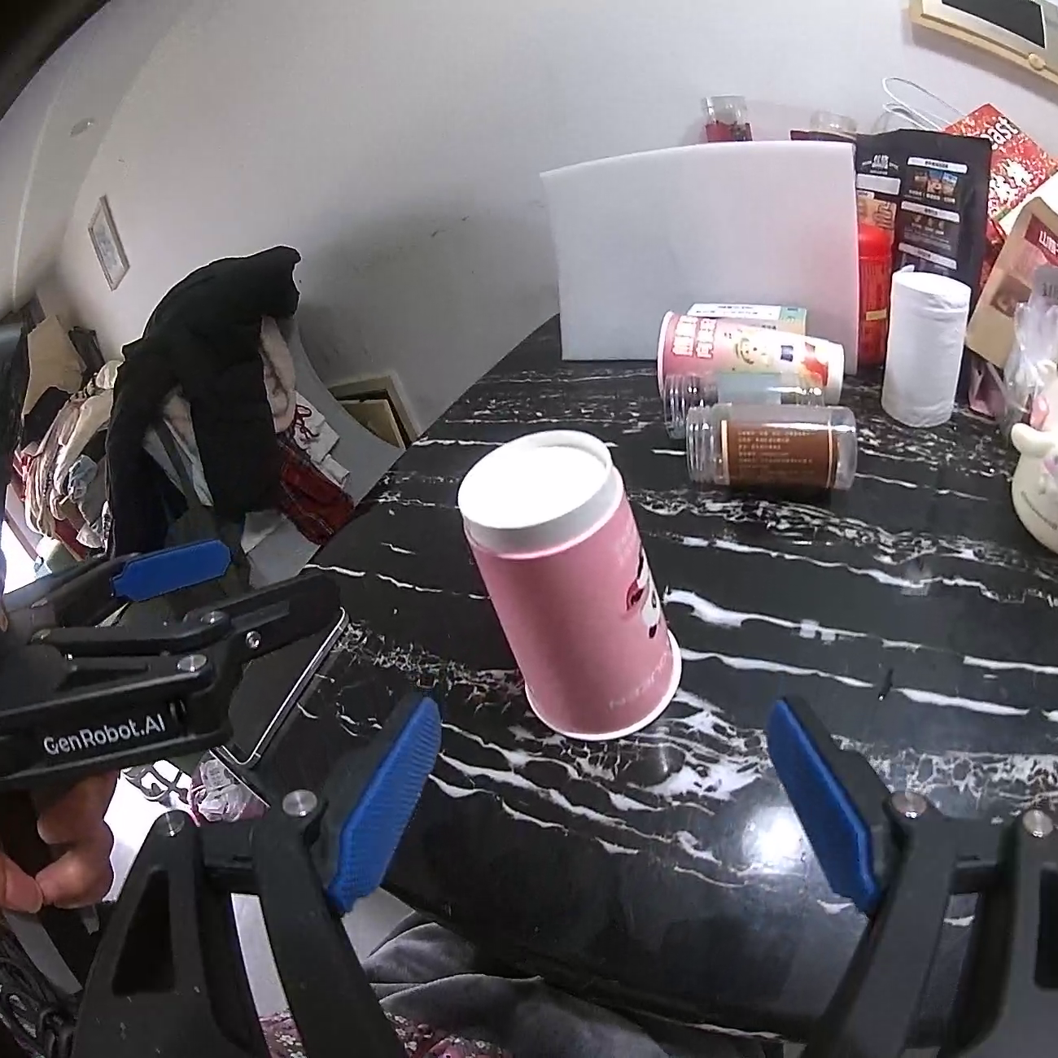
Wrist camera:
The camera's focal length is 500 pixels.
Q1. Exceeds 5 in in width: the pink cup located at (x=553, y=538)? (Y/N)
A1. N

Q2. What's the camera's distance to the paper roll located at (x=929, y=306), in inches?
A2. 11.8

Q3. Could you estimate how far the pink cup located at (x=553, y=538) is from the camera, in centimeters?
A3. 17.0

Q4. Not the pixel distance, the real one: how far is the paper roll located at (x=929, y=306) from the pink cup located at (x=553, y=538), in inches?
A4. 14.5

